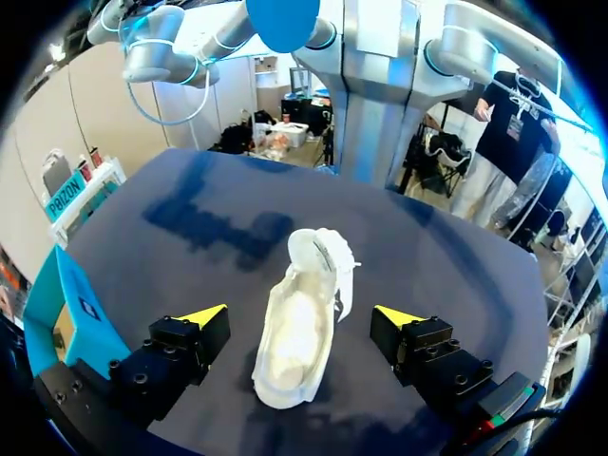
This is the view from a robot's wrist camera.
Say which is nearer to the lens: the point at [441, 170] or the point at [355, 174].
Answer: It looks like the point at [355, 174] is nearer.
Can you tell me which is farther away, the point at [158, 223] or the point at [429, 194]?
Answer: That would be the point at [429, 194].
Looking at this photo, what's the depth of the point at [372, 398]? Use cm. No need to be exact.
Answer: Somewhere near 20 cm.
